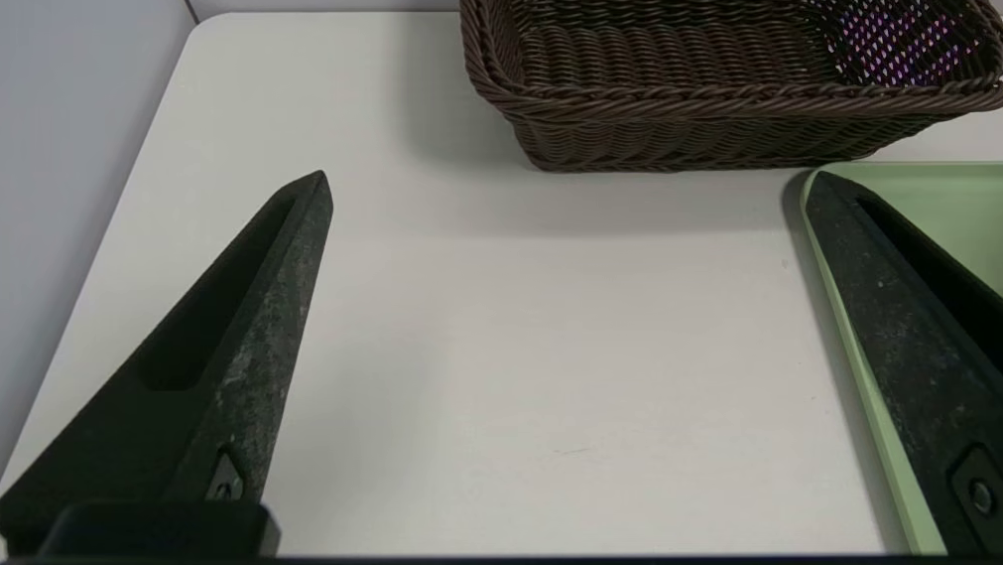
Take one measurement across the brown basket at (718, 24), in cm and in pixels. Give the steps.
Actual span ~ 29.8 cm
Edge pixels: (461, 24), (1002, 24)
Apparent span = 1002 - 461 = 541 px
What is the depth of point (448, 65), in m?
0.475
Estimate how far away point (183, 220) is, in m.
0.393
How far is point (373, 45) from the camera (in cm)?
48.8
